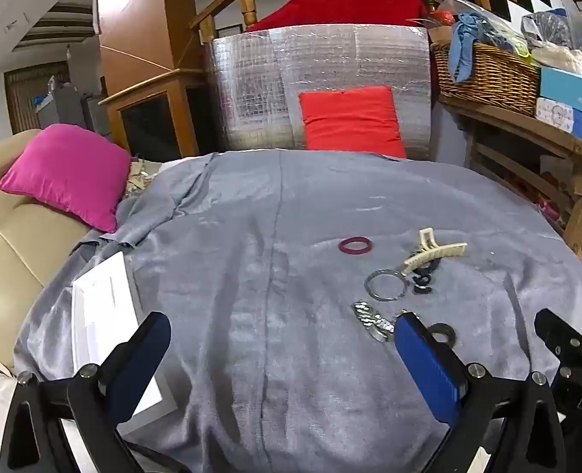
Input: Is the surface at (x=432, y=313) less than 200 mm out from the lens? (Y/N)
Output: N
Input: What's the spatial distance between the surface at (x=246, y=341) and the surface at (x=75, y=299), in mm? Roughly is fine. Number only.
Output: 359
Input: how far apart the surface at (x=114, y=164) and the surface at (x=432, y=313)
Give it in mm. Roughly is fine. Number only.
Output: 898
